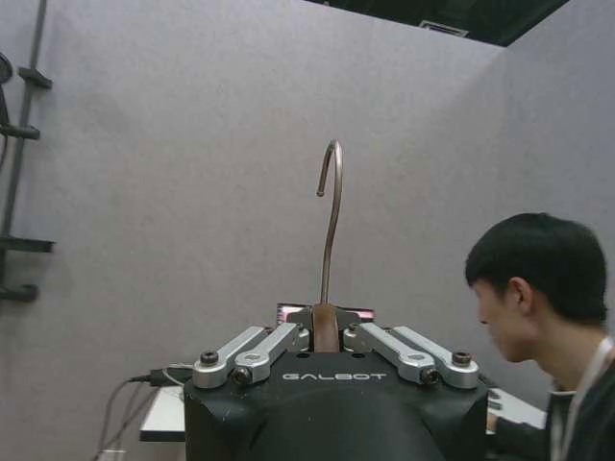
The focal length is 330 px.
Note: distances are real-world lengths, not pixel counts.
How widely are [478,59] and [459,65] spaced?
97mm

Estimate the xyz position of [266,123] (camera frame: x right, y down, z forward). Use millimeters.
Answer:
(-145, -337, 1197)

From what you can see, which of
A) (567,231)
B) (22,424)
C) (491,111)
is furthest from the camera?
(491,111)

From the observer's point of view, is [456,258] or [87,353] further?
[456,258]

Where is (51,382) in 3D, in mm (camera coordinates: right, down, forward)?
(-789, 513, 1014)

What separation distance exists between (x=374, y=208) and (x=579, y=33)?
890 mm

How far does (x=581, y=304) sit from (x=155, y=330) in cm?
110.0

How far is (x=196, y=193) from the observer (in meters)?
1.133

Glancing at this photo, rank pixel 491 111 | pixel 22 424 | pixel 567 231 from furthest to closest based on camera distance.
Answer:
pixel 491 111
pixel 22 424
pixel 567 231

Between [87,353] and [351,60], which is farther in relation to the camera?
[351,60]

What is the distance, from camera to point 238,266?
1.137m

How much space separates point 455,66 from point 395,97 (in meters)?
0.311

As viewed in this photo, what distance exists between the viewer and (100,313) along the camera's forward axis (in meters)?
1.052

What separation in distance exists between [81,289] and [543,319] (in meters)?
1.208

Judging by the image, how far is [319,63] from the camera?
4.111 feet

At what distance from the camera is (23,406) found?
998 millimetres

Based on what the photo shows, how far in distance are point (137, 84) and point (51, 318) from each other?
80.7 centimetres

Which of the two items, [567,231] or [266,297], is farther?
[266,297]

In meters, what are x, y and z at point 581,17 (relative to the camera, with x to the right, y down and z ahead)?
(0.916, -0.664, 1.115)

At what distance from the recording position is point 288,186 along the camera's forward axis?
119.2cm

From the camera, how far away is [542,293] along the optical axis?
1.559 feet

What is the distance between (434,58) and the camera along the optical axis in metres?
1.352

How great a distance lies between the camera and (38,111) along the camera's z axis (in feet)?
3.495
